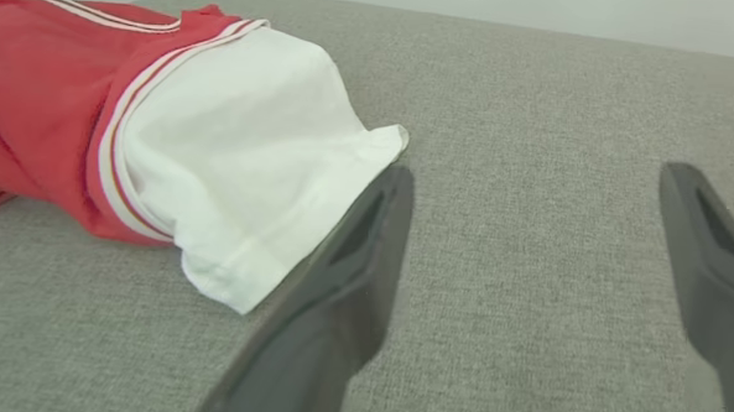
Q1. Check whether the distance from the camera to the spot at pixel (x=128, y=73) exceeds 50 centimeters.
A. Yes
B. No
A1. B

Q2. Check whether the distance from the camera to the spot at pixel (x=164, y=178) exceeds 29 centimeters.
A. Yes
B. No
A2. B

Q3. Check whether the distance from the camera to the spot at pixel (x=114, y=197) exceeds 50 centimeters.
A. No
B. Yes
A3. A

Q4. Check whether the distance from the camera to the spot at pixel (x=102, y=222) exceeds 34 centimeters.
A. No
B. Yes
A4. A

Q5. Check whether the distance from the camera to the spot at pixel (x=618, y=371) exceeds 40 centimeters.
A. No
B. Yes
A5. A

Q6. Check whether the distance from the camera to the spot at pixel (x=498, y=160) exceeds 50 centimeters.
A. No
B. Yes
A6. A

